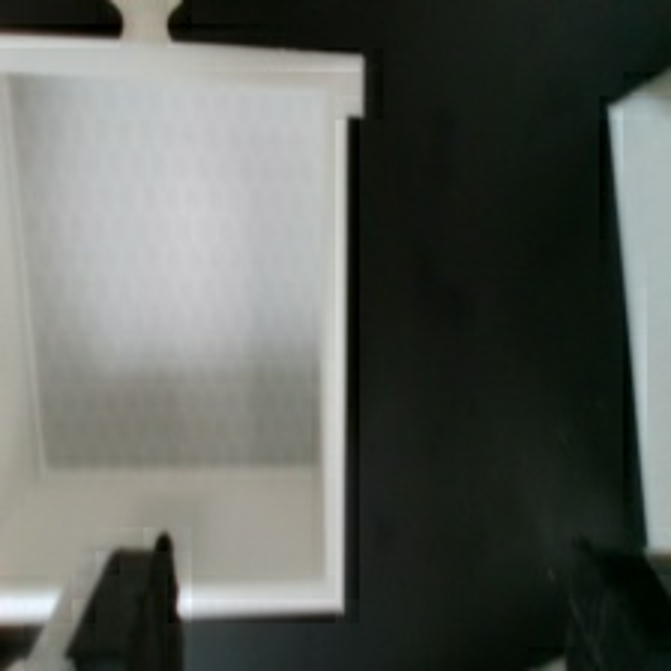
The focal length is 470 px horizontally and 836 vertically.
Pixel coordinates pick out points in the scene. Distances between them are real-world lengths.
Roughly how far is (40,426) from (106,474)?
0.024 meters

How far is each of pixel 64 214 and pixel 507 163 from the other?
149mm

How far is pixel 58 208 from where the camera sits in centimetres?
15.5

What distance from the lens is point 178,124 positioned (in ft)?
0.506

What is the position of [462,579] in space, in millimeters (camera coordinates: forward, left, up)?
(191, -49, -57)

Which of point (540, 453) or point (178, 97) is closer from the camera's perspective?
point (178, 97)

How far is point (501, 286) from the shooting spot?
17.2 cm

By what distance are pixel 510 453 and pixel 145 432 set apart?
137 millimetres

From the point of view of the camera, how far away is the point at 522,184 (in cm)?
16.7

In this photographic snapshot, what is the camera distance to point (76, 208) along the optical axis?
15.6cm

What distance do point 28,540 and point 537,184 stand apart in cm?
18.3

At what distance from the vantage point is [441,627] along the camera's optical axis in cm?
19.4

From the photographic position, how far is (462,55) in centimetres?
15.8

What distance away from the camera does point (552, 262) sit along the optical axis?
172mm

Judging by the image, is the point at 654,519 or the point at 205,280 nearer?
the point at 205,280

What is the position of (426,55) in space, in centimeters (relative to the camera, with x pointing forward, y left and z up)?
(15.7, -2.9, 5.1)

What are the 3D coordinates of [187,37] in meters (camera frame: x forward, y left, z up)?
(0.151, 0.049, 0.052)

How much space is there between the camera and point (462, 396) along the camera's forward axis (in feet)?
0.584

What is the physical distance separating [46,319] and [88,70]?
50mm

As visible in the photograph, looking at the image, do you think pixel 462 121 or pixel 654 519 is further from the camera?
pixel 654 519

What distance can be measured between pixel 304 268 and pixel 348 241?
0.017 meters
